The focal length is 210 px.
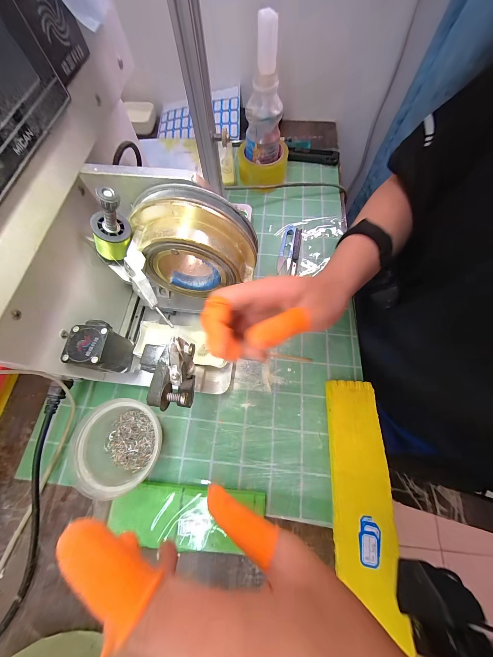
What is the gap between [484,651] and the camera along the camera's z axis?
13.9cm

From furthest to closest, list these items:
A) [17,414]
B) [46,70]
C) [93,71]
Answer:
[17,414], [93,71], [46,70]

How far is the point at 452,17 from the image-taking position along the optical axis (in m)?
0.35

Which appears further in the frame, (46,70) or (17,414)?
(17,414)

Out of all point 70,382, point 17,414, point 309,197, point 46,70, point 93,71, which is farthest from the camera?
point 309,197

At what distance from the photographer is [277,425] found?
0.29 meters

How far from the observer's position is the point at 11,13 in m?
0.13

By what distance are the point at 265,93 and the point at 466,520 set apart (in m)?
0.67

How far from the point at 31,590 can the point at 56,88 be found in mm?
490

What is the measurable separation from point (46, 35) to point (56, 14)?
0.84 inches

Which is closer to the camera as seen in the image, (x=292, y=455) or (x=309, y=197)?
(x=292, y=455)

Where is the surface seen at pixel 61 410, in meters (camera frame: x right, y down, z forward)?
(-0.258, 0.115, 0.301)

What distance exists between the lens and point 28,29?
0.460ft

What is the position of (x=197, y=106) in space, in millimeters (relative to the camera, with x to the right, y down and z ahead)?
(-57, -256, 248)

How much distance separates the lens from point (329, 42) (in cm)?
36.3

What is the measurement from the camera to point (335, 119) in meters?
0.52

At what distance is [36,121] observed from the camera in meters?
0.15

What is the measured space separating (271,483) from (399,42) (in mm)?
819

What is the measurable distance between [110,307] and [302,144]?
52.7 cm

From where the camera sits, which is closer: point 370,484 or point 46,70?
point 46,70

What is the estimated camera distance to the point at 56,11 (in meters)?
0.16

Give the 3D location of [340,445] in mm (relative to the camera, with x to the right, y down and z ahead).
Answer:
(115, 143, 263)

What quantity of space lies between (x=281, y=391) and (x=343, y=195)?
1.365ft
